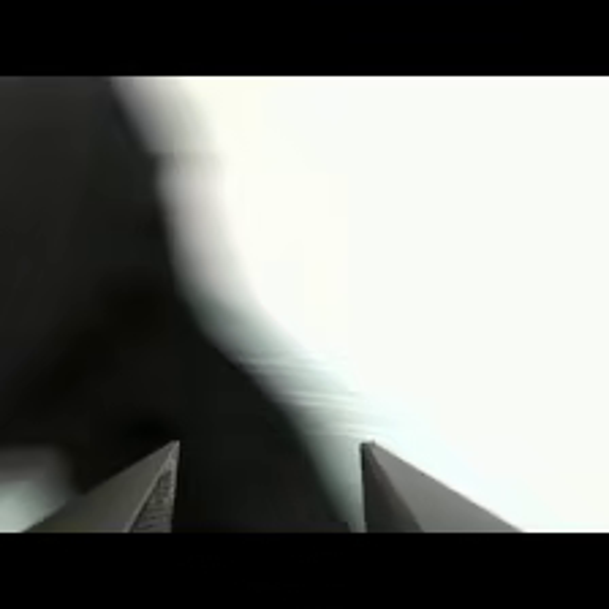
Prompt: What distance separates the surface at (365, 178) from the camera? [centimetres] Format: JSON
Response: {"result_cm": 32.9}

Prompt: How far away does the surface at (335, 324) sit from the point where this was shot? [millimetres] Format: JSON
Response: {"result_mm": 332}

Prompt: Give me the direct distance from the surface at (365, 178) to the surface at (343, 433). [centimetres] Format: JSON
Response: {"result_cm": 13.6}

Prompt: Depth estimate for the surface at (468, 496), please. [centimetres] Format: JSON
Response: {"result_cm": 33.5}

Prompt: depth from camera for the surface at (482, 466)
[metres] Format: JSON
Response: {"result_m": 0.333}

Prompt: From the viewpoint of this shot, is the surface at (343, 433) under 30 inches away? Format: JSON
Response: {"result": true}

